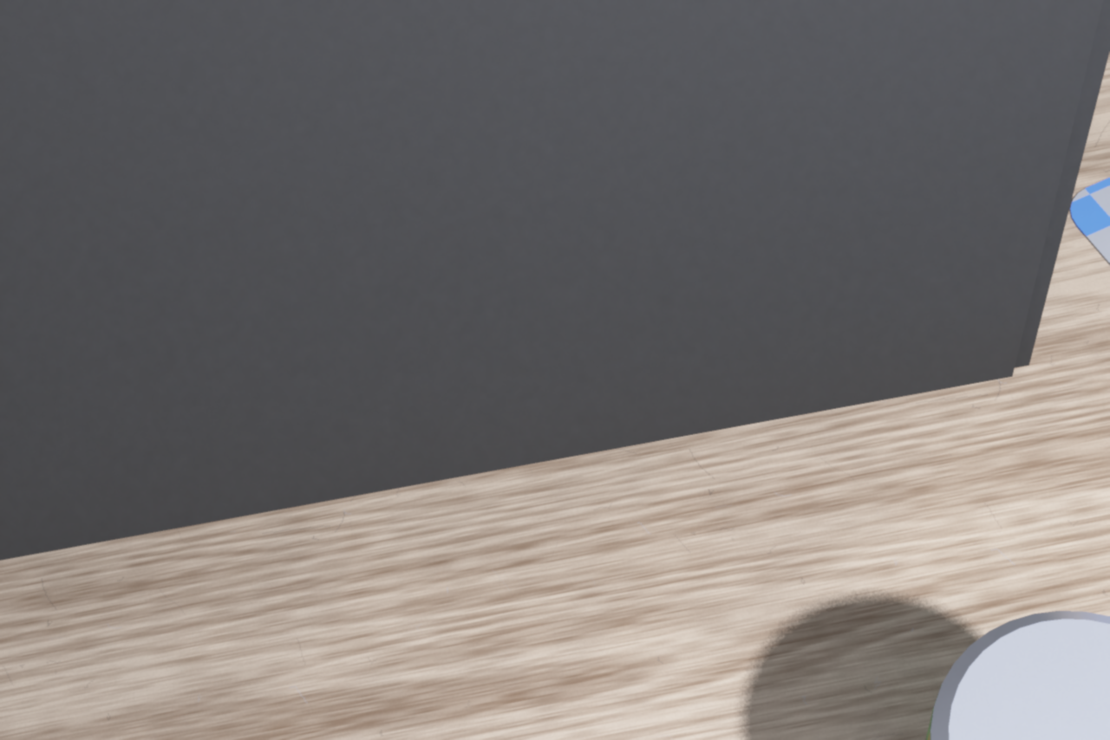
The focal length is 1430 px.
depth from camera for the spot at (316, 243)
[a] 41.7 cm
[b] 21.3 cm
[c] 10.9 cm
[a]
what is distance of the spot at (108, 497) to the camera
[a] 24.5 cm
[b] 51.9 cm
[b]
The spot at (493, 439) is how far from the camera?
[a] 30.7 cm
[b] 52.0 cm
[b]
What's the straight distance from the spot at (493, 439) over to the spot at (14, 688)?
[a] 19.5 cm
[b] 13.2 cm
[a]
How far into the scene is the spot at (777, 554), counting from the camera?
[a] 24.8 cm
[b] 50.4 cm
[b]
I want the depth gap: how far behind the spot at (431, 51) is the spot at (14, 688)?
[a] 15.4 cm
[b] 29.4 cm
[a]
